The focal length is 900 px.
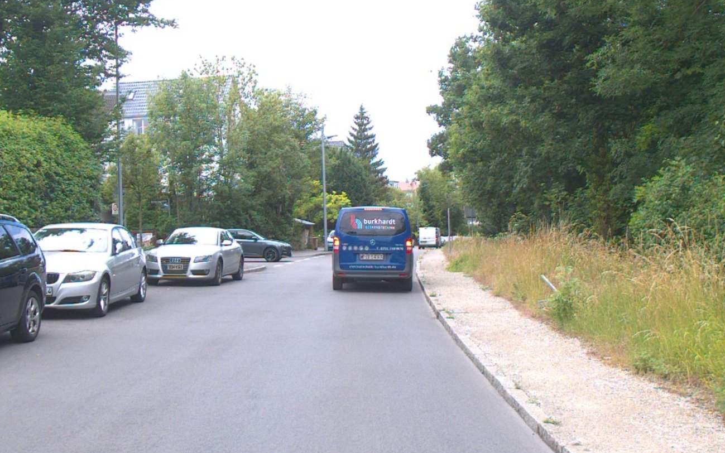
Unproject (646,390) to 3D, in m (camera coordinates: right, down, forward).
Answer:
(2.49, 1.38, 8.02)

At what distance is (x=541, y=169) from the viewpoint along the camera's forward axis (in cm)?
3355

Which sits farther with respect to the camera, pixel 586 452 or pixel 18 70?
pixel 18 70

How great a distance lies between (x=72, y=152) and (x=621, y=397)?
59.3 ft

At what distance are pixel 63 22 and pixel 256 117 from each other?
1088 inches

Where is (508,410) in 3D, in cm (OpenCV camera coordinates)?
(123, 147, 764)

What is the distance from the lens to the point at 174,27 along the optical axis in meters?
27.6

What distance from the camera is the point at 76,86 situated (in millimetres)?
24424

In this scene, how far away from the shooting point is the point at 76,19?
78.7 feet

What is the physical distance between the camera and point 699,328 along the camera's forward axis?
8.02 meters

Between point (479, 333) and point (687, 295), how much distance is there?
437 centimetres

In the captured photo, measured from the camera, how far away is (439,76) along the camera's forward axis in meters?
70.8

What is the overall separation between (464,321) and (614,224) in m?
20.3

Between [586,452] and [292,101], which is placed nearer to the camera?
[586,452]

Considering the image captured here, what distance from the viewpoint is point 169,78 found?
5123 centimetres

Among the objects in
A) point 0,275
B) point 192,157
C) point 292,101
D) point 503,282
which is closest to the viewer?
point 0,275

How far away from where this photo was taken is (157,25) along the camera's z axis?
27058 millimetres

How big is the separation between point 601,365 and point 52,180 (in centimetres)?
1535

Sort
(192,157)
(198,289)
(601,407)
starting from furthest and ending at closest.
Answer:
1. (192,157)
2. (198,289)
3. (601,407)

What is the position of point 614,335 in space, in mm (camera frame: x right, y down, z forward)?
(2842, 1168, 10263)

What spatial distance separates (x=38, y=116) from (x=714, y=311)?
19.8 metres

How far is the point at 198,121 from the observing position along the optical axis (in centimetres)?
4906

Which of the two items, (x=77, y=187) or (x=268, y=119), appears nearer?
(x=77, y=187)
